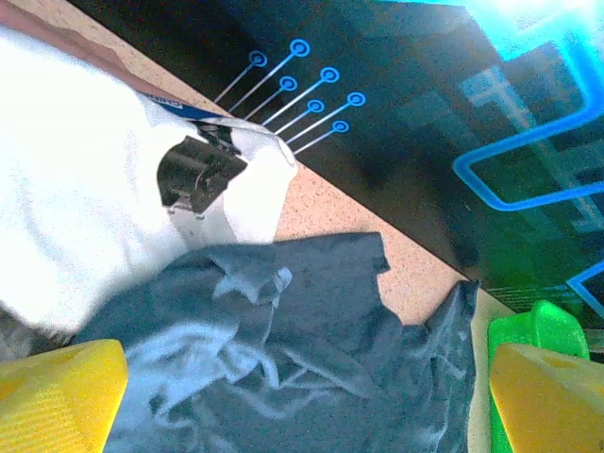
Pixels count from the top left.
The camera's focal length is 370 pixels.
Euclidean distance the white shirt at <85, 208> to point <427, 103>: 11.5 inches
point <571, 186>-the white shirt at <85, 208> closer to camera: The white shirt at <85, 208>
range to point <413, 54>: 11.7 inches
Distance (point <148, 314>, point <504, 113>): 13.2 inches
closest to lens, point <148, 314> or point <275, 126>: Point <148, 314>
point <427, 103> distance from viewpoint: 13.3 inches
